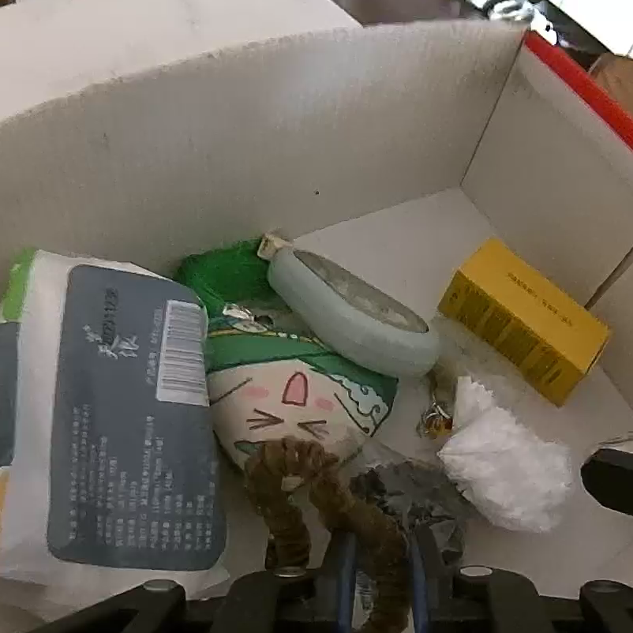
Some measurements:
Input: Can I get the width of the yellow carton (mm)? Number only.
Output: 39
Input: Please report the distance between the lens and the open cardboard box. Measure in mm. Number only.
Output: 166
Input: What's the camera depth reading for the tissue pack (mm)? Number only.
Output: 155
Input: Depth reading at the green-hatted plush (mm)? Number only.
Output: 186
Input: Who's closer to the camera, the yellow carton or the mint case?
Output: mint case
